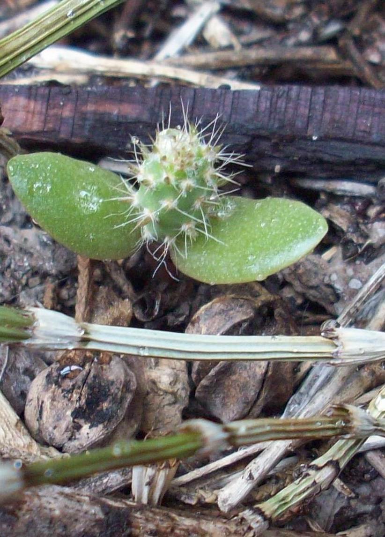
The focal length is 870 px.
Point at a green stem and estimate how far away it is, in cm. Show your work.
Position in the image: (113, 458)
Edges: (23, 476), (202, 439)
Apparent size = √((202 - 23)² + (476 - 439)²) = 183 px
Real size ≈ 1.4 cm
Distance from the camera = focal length × real size / apparent size = 870 × 1.4 / 183 = 6.7 cm
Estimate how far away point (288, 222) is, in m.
0.087
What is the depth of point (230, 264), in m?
0.088
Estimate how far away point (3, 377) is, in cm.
9.0
